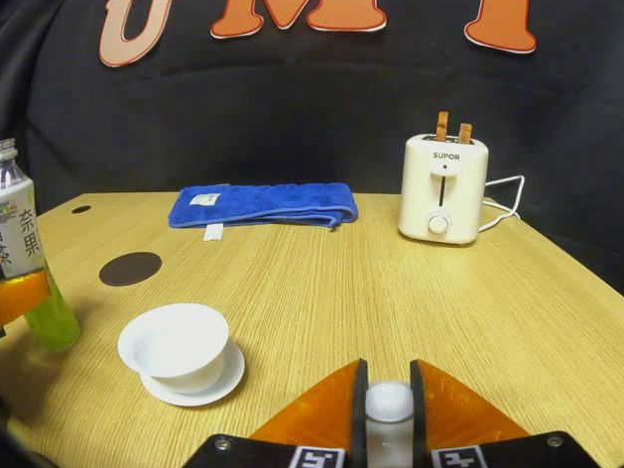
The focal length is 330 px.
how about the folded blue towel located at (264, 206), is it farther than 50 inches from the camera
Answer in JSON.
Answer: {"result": false}
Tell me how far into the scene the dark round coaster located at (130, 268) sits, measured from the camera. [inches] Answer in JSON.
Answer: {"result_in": 14.8}
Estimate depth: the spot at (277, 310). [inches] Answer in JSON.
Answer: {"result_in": 11.7}
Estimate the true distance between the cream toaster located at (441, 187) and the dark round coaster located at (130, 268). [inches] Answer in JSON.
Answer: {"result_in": 16.8}
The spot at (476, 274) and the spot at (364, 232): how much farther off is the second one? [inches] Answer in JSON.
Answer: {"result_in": 5.6}
